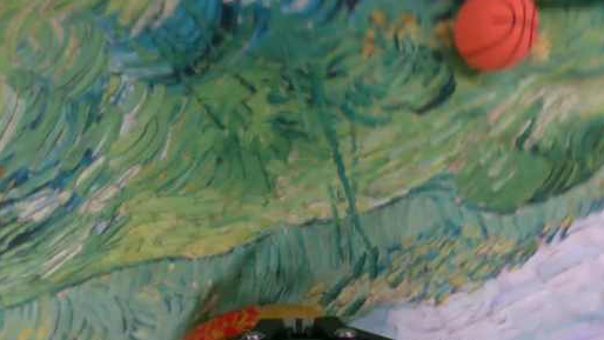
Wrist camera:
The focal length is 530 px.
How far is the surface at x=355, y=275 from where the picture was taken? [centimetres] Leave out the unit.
45.1
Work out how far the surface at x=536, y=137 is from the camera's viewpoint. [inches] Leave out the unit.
17.6
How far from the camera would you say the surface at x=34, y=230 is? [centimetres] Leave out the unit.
43.7
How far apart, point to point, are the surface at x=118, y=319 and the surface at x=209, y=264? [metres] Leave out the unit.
0.090
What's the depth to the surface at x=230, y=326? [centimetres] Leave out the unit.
37.7
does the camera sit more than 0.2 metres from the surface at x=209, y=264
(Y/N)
Y
